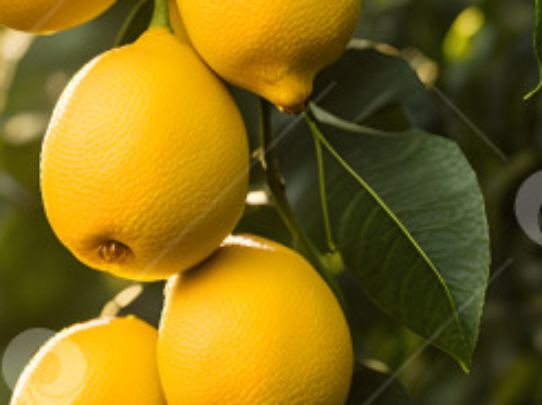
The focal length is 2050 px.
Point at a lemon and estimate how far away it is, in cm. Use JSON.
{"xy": [144, 159], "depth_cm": 62.1}
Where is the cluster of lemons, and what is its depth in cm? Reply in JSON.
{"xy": [124, 172], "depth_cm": 62.2}
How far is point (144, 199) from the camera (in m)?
0.622
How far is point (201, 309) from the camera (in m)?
0.637
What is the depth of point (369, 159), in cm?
68.4
